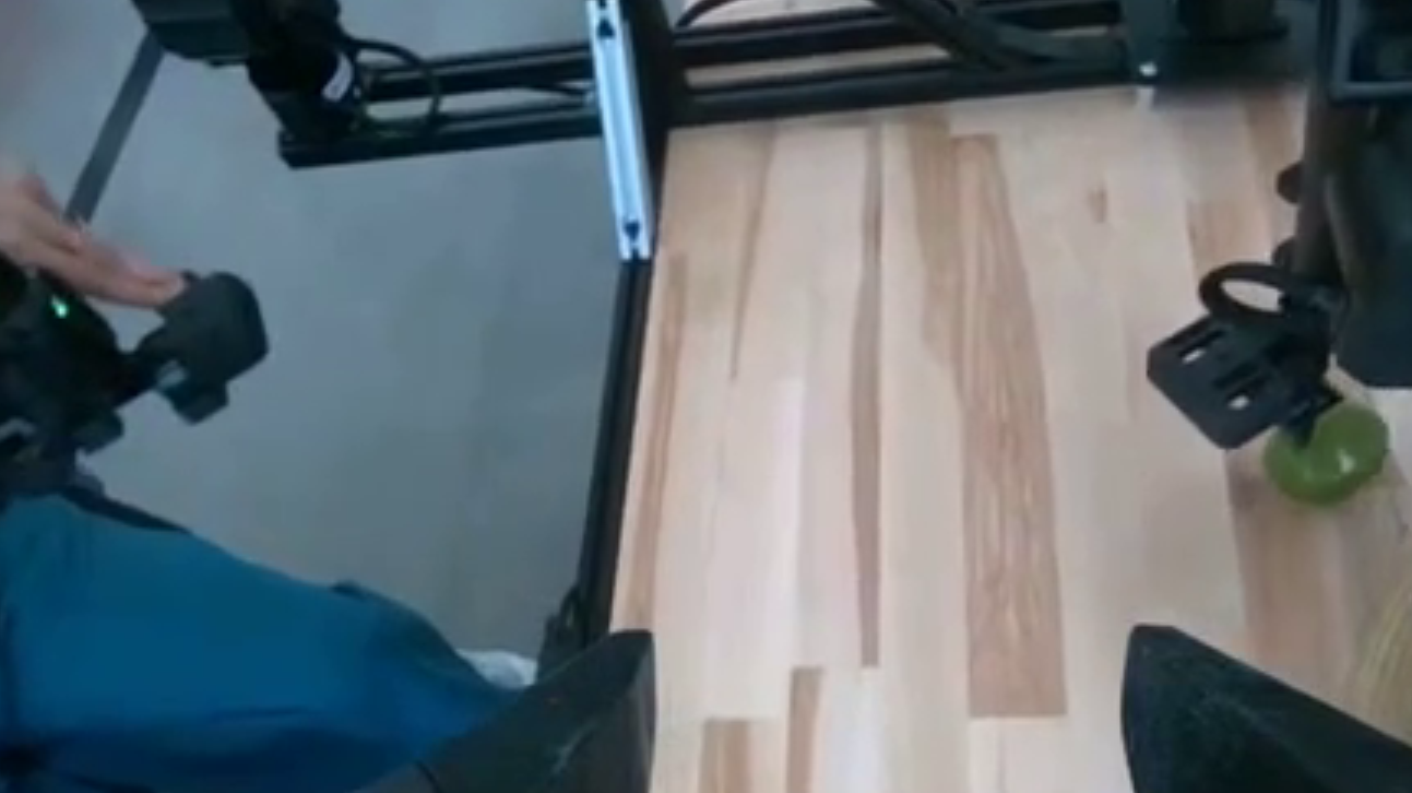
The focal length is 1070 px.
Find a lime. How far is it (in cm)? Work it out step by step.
Pixel: (1321, 466)
Endpoints: (1274, 482), (1388, 431)
Size in pixels = sqrt((1388 - 1274)^2 + (482 - 431)^2) = 125 px
Actual size: about 5.7 cm
Depth = focal length * actual size / size in pixels = 1070 * 5.7 / 125 = 48.8 cm
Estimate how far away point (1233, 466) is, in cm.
54.7
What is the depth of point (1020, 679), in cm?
51.7
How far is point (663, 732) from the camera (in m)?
0.54
